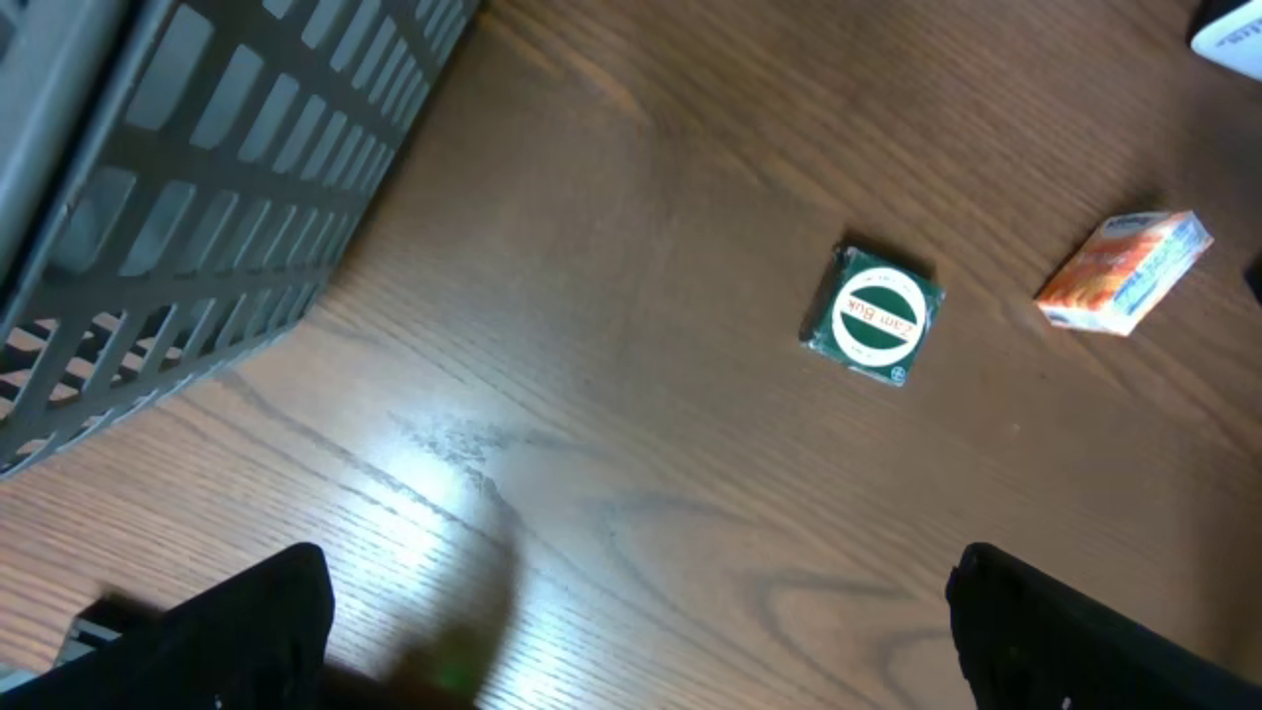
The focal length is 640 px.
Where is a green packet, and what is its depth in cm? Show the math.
Location: (874, 314)
Edge pixels: (822, 295), (923, 339)
Size in pixels = sqrt((923 - 822)**2 + (339 - 295)**2) = 110 px
Physical size ~ 6.3 cm
Depth = focal length * physical size / size in pixels = 640 * 6.3 / 110 = 36.7 cm
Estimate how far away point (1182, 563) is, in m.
0.432
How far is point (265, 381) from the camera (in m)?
0.364
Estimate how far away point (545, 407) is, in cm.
38.0
